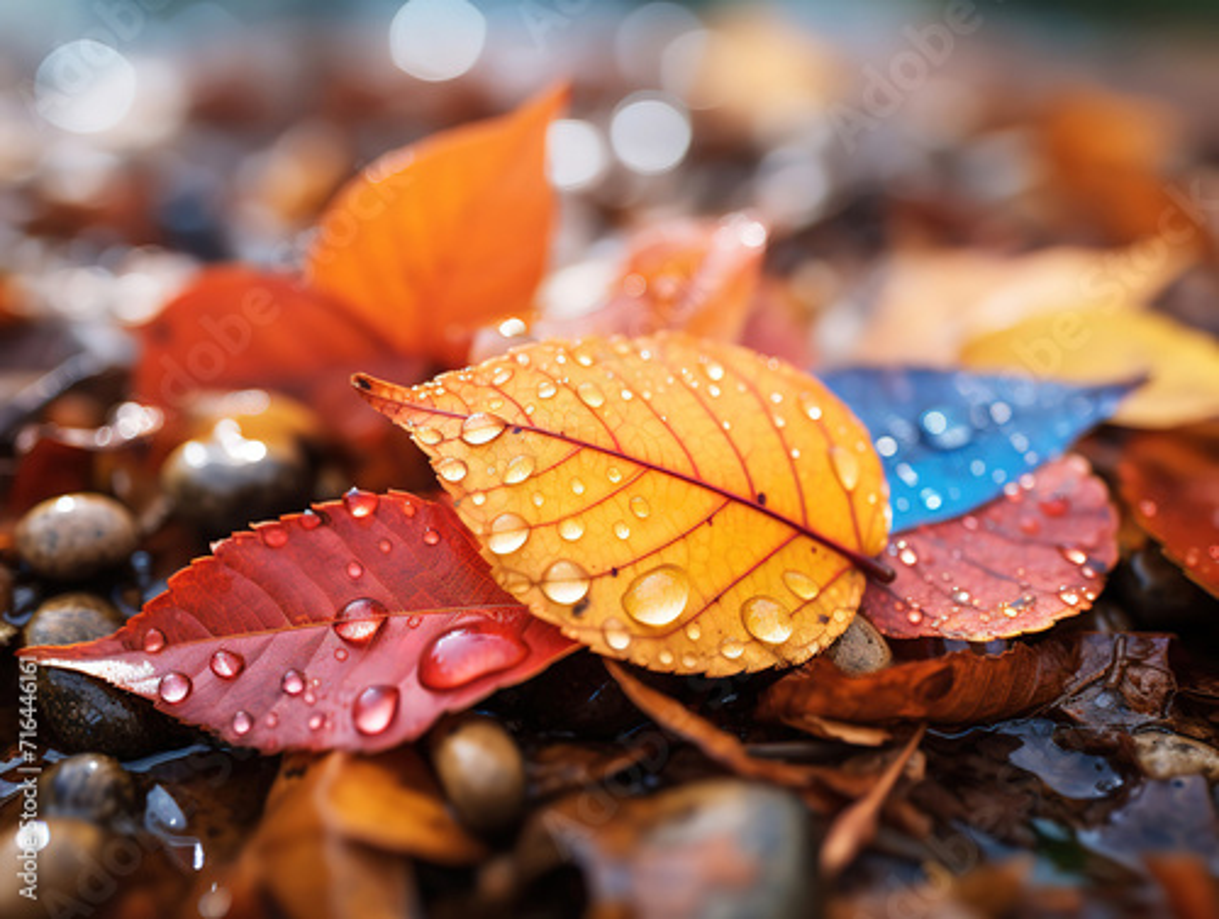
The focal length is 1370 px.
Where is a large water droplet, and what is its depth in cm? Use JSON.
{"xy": [469, 656], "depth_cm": 14.0}
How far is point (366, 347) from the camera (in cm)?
18.9
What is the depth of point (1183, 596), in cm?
16.4
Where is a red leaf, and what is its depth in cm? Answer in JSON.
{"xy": [325, 630], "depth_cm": 14.4}
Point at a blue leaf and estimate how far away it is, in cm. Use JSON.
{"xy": [964, 432], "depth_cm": 17.0}
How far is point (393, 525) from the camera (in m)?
0.15
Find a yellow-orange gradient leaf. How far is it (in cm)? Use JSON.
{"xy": [659, 496], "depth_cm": 14.3}
